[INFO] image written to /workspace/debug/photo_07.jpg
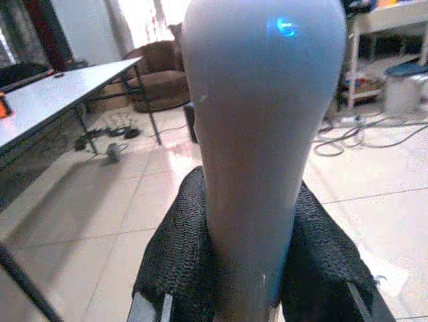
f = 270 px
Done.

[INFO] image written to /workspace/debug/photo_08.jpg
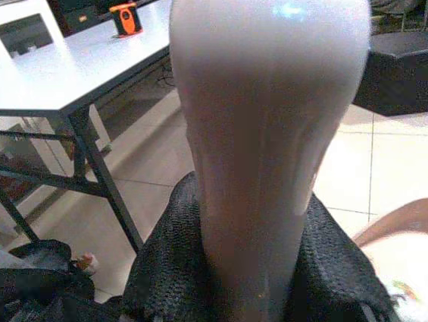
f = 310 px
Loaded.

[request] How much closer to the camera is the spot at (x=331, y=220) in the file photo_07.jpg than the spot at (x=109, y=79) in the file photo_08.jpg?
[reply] 19.6 inches
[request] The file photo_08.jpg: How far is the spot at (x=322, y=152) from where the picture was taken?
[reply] 2.5 inches
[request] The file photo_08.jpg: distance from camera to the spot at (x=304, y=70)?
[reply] 2.2 inches
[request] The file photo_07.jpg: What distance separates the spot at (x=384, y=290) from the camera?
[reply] 32.7 inches
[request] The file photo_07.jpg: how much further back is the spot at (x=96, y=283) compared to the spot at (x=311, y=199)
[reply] 38.0 inches
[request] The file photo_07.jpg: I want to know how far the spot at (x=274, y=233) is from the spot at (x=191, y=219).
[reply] 0.8 inches
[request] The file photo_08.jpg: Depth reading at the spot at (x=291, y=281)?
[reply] 2.4 inches
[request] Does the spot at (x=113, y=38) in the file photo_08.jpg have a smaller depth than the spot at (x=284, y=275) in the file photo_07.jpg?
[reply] Nope
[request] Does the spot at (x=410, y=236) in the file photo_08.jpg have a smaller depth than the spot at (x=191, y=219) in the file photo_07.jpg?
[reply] Nope
